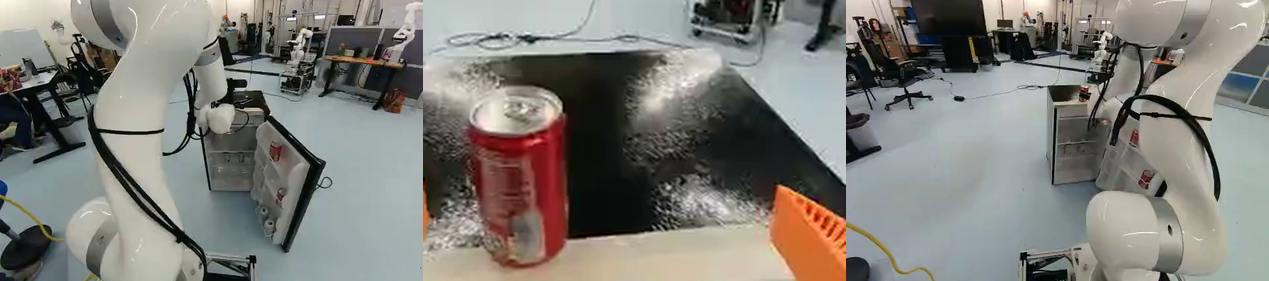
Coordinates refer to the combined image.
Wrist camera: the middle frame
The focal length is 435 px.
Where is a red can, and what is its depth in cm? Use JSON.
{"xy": [520, 182], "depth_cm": 25.5}
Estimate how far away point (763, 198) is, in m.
0.339
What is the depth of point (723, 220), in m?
0.318
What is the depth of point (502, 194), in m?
0.258
